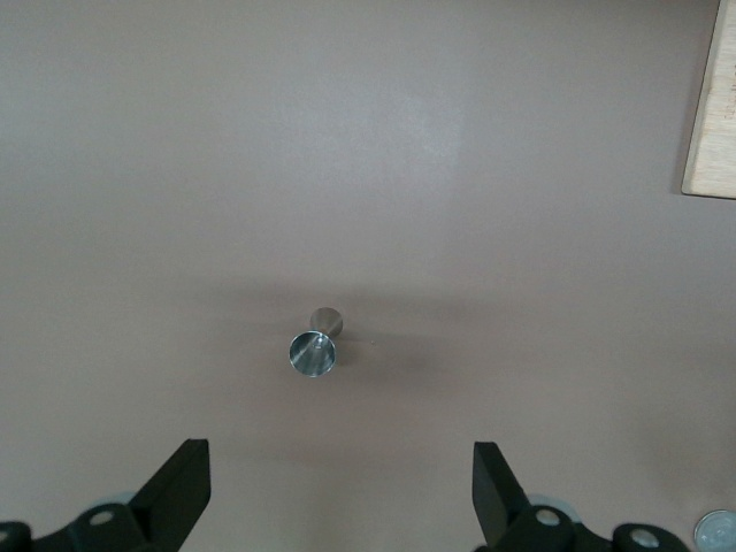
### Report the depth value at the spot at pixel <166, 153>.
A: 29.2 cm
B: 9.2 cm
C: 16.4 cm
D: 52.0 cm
D

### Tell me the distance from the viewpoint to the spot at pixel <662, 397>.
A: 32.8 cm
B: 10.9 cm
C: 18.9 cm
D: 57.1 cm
D

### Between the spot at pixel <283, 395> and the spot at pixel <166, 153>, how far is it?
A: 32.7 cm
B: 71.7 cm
A

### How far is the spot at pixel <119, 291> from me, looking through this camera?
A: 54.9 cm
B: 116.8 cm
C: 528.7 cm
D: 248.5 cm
A

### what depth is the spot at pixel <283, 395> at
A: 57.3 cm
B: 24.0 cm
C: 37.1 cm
A

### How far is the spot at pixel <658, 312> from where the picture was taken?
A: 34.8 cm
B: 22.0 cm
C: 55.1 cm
C

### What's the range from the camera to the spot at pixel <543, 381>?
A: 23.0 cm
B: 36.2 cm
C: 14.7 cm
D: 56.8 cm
D

